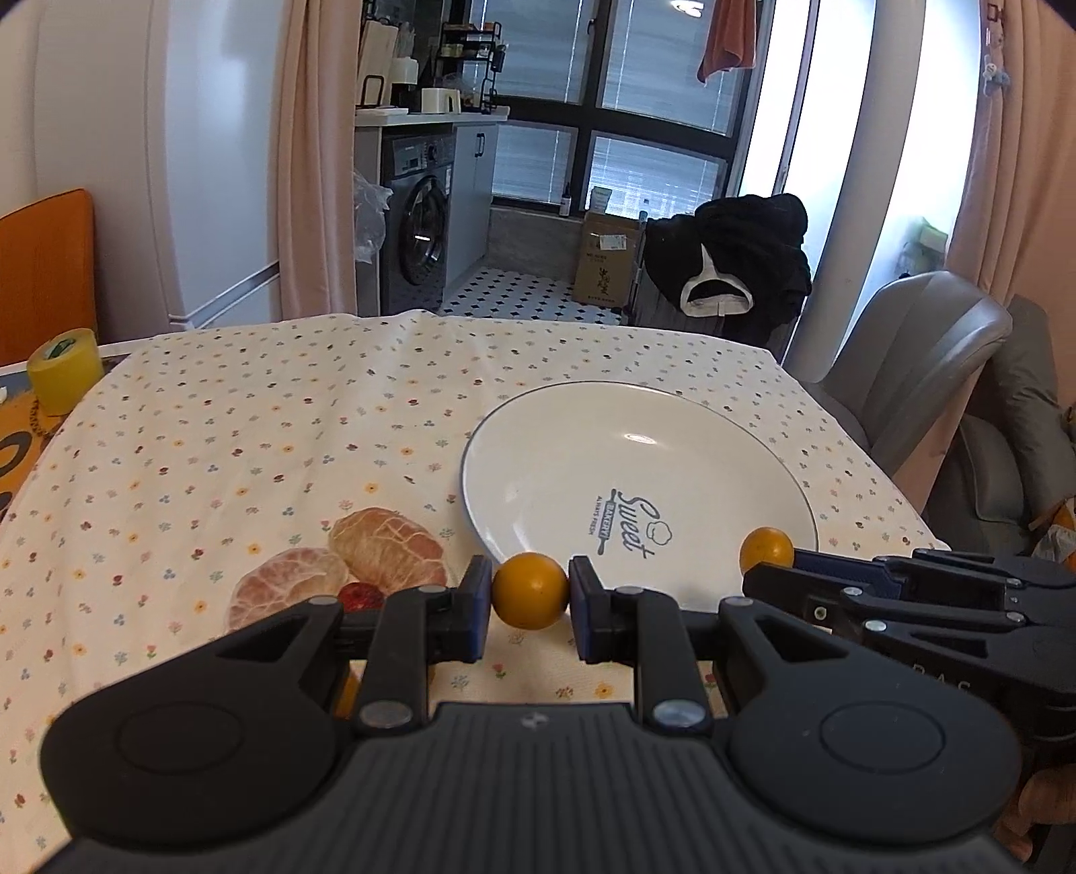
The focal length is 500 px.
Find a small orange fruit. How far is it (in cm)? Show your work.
Pixel: (530, 590)
Opposite edges: (530, 552), (530, 630)
Apparent size = 630 - 552 = 78 px
Physical size ≈ 2.2 cm
Distance = focal length * physical size / apparent size = 500 * 2.2 / 78 = 14.1 cm
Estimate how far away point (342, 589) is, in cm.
21.6
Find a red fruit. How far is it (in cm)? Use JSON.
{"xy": [359, 594], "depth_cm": 21.5}
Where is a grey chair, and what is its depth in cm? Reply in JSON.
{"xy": [902, 363], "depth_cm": 91.2}
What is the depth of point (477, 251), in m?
2.529
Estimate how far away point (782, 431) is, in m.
0.404
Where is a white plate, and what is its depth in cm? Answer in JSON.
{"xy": [557, 458], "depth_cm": 31.9}
